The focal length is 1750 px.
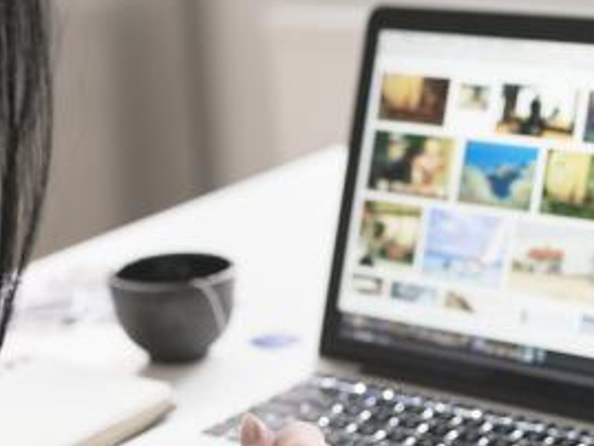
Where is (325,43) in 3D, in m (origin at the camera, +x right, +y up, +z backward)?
(0.04, 0.27, -2.60)

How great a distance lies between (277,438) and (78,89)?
1.70 metres

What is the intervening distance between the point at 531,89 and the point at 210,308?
0.88ft

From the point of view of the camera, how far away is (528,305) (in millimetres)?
1124

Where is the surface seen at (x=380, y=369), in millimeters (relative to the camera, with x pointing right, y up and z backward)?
(57, -100, -1188)

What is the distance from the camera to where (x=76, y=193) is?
8.70 feet

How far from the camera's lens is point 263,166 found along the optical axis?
286 cm

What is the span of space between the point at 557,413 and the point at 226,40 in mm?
1807

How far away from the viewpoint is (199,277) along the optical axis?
4.14 feet

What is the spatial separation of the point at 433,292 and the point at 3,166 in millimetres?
479

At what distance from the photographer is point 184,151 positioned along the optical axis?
113 inches

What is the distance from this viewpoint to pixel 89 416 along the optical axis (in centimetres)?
110

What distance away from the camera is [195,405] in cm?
116

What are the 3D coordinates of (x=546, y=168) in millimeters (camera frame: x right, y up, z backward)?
(161, 35, -1128)

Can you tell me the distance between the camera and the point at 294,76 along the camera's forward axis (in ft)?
8.71

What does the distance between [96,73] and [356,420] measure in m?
1.62

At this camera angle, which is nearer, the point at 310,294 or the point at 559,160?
the point at 559,160

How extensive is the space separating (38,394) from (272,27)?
61.1 inches

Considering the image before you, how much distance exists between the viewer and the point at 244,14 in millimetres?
2788
